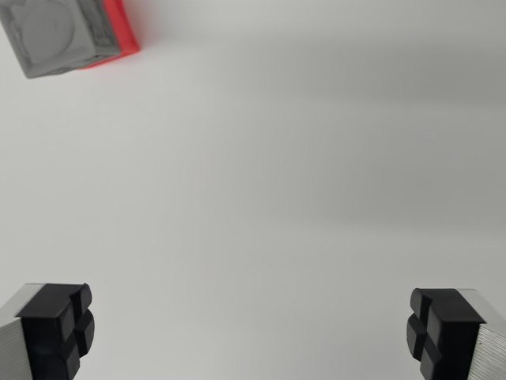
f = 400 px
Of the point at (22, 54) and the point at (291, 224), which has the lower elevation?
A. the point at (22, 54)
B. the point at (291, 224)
B
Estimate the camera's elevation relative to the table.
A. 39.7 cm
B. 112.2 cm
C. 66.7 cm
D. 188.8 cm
A
